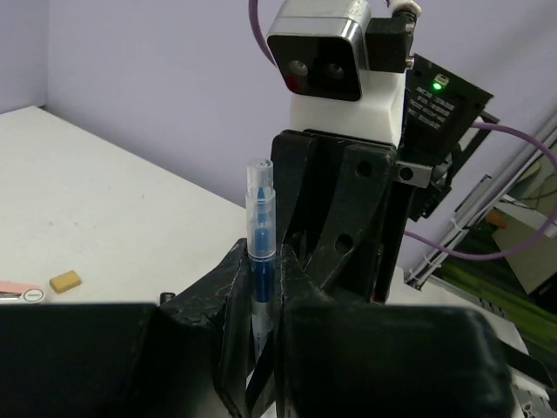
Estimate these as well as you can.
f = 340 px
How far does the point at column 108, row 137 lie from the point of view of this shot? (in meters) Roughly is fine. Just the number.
0.84
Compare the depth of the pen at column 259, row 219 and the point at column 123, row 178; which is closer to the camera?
pen at column 259, row 219
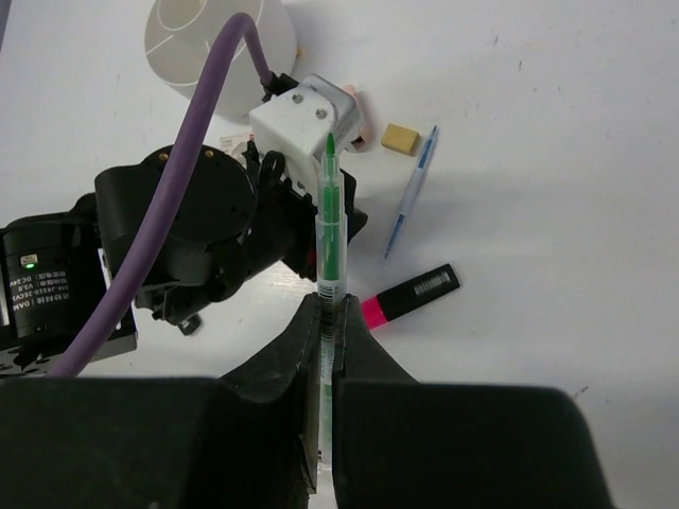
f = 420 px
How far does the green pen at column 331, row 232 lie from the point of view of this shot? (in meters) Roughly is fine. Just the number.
0.13
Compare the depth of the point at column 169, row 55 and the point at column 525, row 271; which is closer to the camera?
point at column 525, row 271
